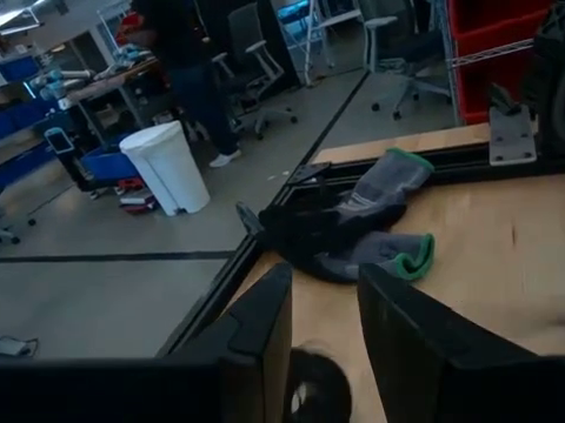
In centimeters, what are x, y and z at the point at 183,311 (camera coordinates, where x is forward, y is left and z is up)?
(182.5, 47.3, -47.9)

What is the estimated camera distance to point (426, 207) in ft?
1.556

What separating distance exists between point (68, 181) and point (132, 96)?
219.6cm

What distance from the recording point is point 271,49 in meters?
3.801

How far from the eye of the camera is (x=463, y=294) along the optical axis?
344 mm

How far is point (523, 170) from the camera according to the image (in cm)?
44.6

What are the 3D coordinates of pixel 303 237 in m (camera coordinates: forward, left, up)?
(0.452, -0.025, -0.031)

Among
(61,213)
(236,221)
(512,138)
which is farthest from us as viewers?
(61,213)

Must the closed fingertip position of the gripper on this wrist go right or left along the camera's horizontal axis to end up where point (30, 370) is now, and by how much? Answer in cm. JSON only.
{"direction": "left", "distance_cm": 3.8}

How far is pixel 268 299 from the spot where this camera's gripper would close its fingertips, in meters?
0.033

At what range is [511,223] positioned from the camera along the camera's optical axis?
1.296ft

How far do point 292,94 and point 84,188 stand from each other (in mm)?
2462

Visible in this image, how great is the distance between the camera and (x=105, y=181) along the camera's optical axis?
3302 millimetres

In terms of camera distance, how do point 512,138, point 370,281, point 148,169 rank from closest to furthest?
point 370,281 → point 512,138 → point 148,169

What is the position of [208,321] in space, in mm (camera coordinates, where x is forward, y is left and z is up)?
(436, 84, -126)

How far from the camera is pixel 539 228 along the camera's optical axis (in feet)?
1.226

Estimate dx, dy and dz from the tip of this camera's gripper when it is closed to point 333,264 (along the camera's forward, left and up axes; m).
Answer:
(0.313, -0.043, -0.040)

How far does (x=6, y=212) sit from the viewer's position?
14.726ft

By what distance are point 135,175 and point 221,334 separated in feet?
10.026

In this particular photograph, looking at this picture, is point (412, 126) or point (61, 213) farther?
point (61, 213)

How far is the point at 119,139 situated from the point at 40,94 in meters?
1.027

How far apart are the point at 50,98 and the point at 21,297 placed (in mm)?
1884

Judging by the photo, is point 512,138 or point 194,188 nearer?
point 512,138

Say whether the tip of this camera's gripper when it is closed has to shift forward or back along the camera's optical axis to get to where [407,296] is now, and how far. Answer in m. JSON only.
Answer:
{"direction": "back", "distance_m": 0.028}

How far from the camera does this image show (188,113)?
3120mm

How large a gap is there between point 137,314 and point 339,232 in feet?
5.864

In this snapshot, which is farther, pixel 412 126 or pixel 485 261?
pixel 412 126
